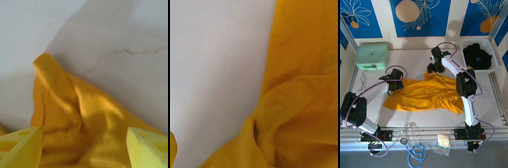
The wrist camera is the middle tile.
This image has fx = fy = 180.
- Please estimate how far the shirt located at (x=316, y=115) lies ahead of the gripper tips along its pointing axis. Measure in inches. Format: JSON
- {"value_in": 2.0}
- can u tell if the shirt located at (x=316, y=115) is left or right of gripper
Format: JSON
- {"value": "right"}
